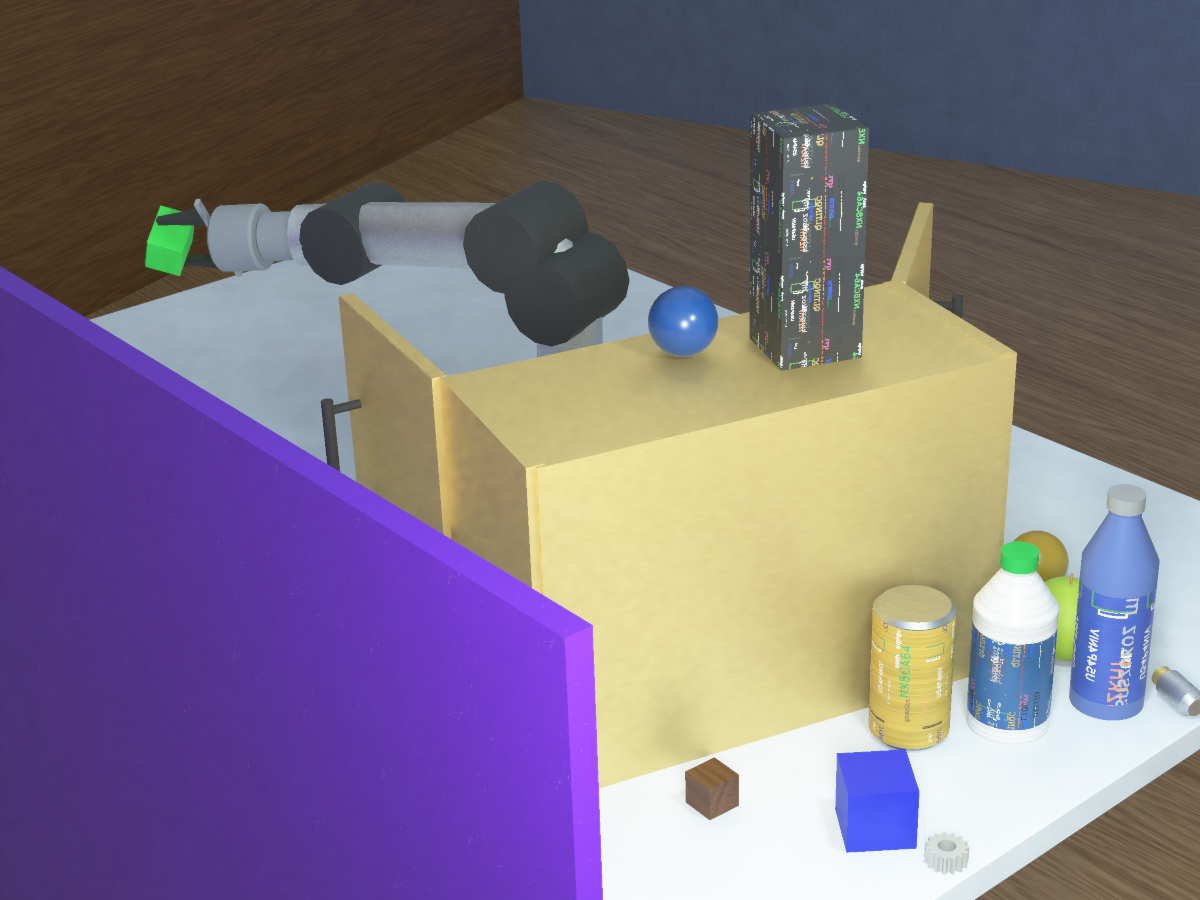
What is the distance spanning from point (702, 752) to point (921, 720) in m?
0.18

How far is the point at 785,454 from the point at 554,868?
459 millimetres

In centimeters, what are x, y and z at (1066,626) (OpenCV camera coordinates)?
(39.6, 15.0, 169.0)

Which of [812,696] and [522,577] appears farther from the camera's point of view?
[812,696]

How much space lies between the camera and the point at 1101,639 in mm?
1618

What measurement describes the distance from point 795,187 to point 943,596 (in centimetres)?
35.2

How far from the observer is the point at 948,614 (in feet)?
5.17

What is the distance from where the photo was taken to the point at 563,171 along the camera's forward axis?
17.336 ft

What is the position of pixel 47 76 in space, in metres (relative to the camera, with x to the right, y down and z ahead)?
(-1.176, -0.795, 4.244)

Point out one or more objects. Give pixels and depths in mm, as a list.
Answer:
- gear [946,853]: 1480 mm
- block [168,245]: 2261 mm

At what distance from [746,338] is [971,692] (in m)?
0.34

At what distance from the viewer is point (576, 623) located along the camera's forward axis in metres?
1.10

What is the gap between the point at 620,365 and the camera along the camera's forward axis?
5.231 ft

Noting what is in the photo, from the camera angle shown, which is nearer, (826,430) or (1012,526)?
(826,430)

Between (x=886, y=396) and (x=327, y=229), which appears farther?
(x=327, y=229)

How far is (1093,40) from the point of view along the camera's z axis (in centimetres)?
494.3

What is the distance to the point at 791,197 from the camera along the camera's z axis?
4.960 feet

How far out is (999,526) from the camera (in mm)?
1656
